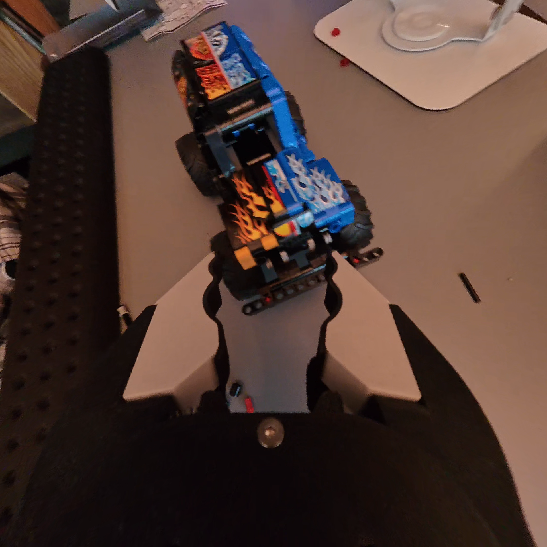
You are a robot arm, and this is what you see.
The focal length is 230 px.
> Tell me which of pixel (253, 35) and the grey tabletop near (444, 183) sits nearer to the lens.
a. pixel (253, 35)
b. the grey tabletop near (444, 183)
b
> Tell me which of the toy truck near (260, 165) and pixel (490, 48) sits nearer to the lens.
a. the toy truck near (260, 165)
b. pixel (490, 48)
a
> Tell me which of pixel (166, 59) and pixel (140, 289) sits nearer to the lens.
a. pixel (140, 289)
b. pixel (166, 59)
a
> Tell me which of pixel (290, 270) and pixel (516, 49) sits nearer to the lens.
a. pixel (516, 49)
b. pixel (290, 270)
b
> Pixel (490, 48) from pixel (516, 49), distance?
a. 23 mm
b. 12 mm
a
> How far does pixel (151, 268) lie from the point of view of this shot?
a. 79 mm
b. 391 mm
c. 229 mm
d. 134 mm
c
